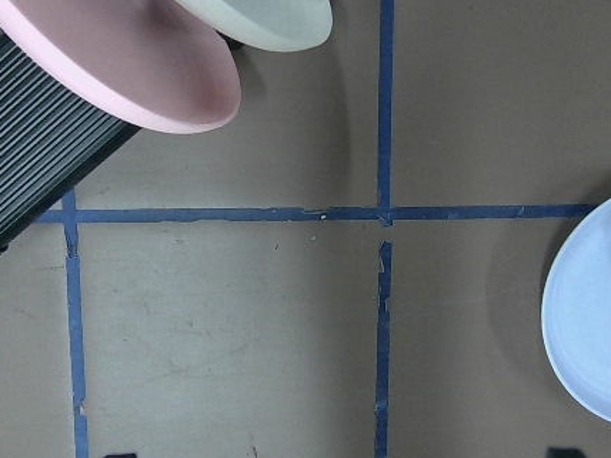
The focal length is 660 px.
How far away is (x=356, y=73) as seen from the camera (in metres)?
0.49

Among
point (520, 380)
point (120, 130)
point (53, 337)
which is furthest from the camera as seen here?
point (520, 380)

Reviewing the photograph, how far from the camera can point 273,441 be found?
53.5cm

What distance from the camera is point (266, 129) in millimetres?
495

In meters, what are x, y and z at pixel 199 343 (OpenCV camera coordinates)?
(-0.084, 0.090, 0.518)

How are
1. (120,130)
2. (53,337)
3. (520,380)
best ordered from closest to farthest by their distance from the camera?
(120,130)
(53,337)
(520,380)

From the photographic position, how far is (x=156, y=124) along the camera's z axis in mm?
341

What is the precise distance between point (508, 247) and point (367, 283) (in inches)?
4.50

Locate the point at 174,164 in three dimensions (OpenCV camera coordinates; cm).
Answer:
(-9.8, -4.8, 49.4)

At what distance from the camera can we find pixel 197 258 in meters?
0.51

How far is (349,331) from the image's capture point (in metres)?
0.53

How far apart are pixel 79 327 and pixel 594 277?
1.332ft

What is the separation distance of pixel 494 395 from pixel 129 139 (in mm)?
354

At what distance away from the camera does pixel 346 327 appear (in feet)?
1.72

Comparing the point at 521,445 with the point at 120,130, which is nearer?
the point at 120,130

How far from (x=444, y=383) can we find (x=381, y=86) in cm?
24.1

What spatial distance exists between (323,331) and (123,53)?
26.1cm

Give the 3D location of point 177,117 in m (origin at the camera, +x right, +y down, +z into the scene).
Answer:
(-0.068, -0.059, 0.350)

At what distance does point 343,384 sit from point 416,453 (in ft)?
0.28

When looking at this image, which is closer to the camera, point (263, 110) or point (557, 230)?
point (263, 110)

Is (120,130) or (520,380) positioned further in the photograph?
(520,380)

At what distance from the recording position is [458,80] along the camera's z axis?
1.642 feet

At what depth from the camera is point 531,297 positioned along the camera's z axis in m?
0.53
